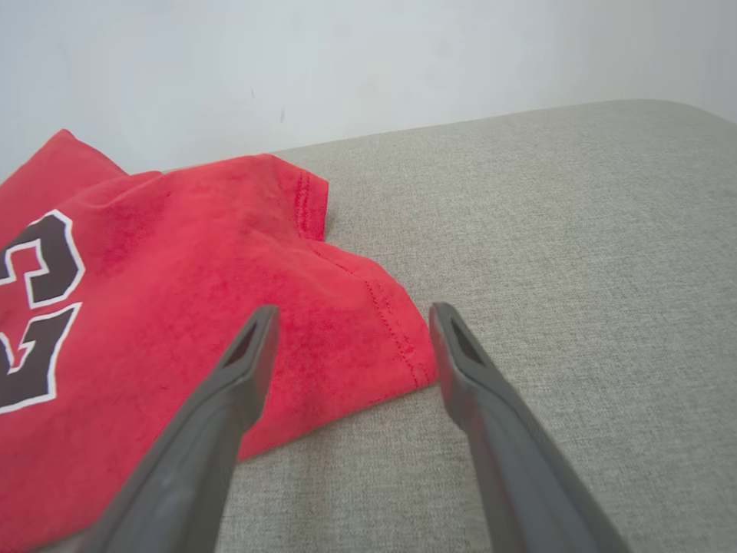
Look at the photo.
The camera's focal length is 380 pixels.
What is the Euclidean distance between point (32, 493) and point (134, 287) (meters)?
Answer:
0.087 m
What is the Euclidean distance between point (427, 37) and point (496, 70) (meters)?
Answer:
0.103 m
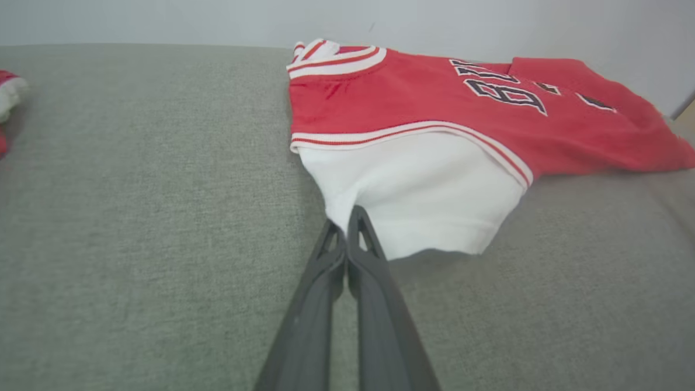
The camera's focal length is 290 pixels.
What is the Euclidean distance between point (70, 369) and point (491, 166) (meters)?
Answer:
0.232 m
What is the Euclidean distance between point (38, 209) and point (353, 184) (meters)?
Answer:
0.164 m
